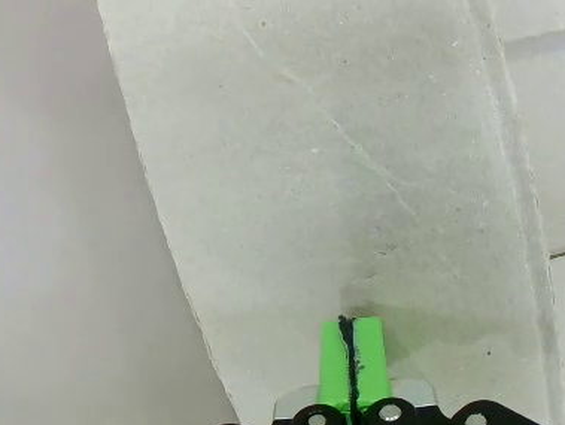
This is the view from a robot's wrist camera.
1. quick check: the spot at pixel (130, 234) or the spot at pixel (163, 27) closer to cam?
spot at pixel (163, 27)
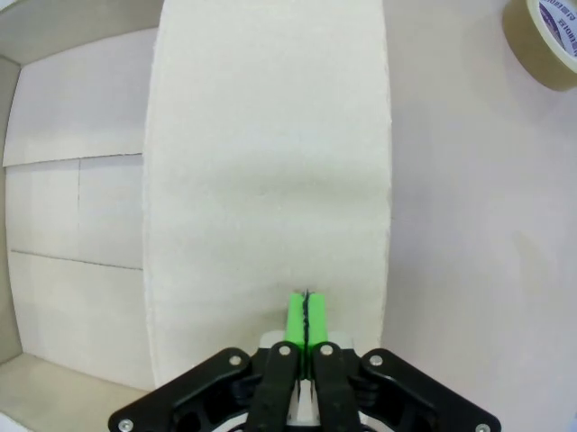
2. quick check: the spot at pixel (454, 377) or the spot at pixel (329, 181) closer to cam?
spot at pixel (329, 181)
